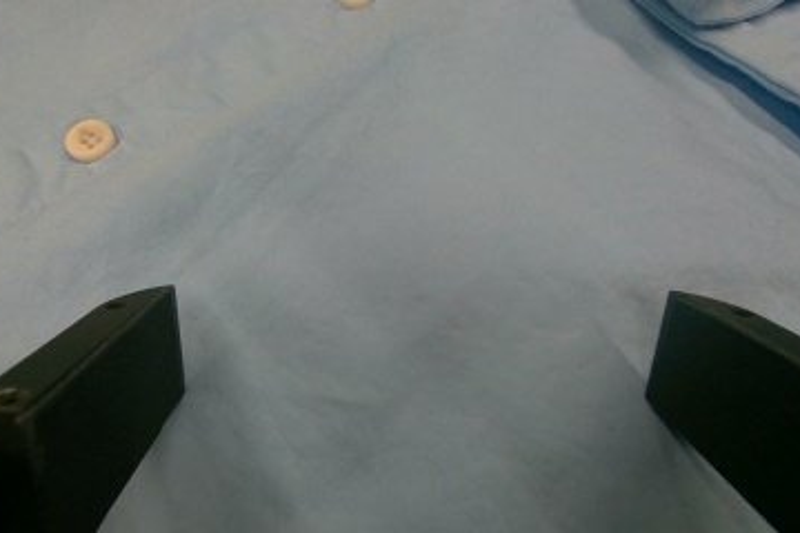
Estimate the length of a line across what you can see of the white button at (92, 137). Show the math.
True size ~ 1.2 cm
Opposite edges: (68, 150), (112, 128)
Size in pixels = sqrt((112 - 68)**2 + (150 - 128)**2) = 49 px
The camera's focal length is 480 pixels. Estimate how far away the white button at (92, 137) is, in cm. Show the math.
Distance from the camera = focal length * true size / size in pixels = 480 * 1.2 / 49 = 11.8 cm
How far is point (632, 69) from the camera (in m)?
0.131
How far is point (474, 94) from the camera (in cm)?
12.7
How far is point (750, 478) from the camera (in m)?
0.064
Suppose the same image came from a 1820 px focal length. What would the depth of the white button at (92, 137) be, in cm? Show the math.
Distance from the camera = focal length * true size / size in pixels = 1820 * 1.2 / 49 = 44.6 cm
